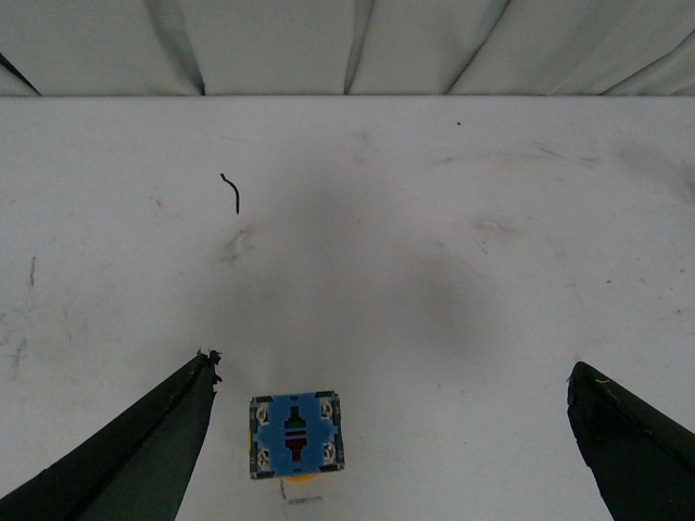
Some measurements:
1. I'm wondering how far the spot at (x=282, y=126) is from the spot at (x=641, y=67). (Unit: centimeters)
29 cm.
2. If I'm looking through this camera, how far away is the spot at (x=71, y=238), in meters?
0.27 m.
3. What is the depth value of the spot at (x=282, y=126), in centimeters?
32 cm.
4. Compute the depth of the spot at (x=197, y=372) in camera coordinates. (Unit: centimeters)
9 cm.
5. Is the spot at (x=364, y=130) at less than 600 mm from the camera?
Yes.
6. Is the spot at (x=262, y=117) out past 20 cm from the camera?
Yes.
